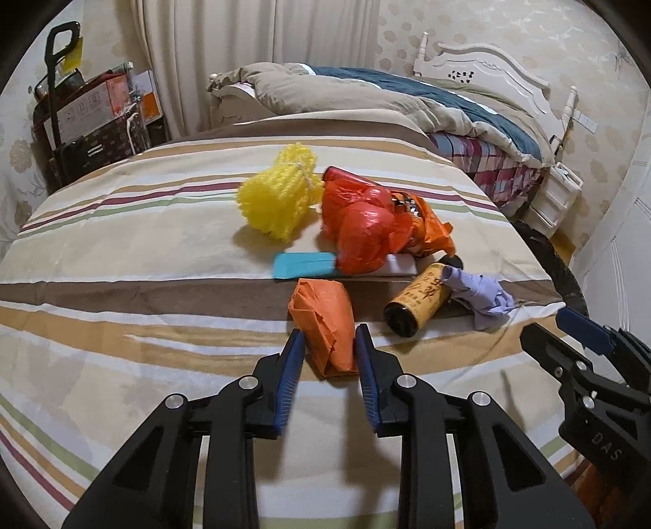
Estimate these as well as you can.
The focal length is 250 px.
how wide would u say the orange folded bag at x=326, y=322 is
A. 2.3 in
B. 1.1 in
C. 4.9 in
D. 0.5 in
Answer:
B.
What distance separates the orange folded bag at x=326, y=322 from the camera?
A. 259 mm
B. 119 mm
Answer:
B.
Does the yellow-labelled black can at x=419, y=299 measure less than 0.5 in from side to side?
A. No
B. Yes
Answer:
A.
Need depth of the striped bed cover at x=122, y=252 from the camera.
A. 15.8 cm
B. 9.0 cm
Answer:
A.
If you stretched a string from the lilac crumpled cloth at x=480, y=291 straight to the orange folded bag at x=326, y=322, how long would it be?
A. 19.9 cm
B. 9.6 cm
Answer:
B.
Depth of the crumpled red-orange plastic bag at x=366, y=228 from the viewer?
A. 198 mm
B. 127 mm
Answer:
B.
